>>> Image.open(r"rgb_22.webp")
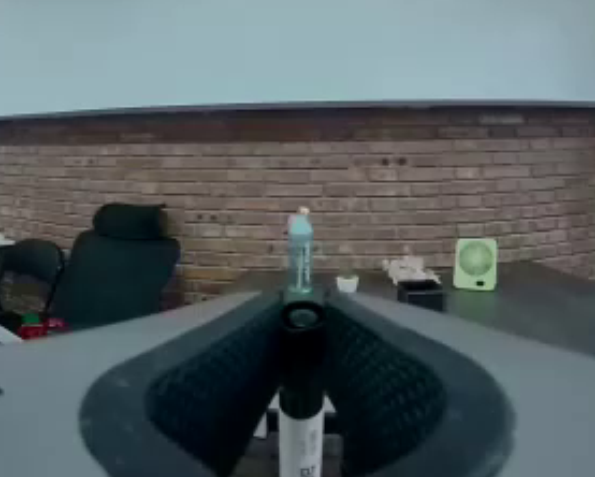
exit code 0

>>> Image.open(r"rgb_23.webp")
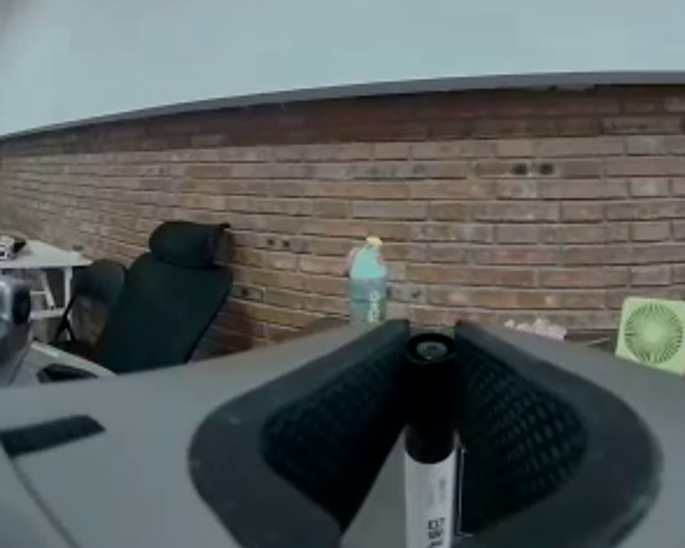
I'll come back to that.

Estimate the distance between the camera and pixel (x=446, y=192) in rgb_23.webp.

The distance from the camera to pixel (x=446, y=192) in rgb_23.webp is 0.93 m.

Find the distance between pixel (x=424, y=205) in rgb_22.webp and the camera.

The camera depth at pixel (x=424, y=205) in rgb_22.webp is 1.31 m.

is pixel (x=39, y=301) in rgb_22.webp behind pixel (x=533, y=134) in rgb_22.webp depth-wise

yes

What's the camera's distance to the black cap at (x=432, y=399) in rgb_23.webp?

The black cap at (x=432, y=399) in rgb_23.webp has a depth from the camera of 0.11 m.

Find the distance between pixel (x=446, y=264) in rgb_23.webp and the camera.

Pixel (x=446, y=264) in rgb_23.webp is at a depth of 0.96 m.

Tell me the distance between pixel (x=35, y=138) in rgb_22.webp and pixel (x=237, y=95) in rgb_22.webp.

Pixel (x=237, y=95) in rgb_22.webp lies at a distance from pixel (x=35, y=138) in rgb_22.webp of about 1.22 m.

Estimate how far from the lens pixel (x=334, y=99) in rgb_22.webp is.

Looking through the camera, pixel (x=334, y=99) in rgb_22.webp is about 1.14 m away.

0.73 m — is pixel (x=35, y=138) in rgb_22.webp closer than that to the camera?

no

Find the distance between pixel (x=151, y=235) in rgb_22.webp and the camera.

Pixel (x=151, y=235) in rgb_22.webp sits 1.28 m from the camera.

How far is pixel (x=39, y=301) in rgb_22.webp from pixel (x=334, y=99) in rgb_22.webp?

In the real scene, pixel (x=39, y=301) in rgb_22.webp and pixel (x=334, y=99) in rgb_22.webp are separated by 1.81 m, point to point.

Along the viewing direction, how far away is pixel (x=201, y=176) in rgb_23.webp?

The photo places pixel (x=201, y=176) in rgb_23.webp at a depth of 1.33 m.

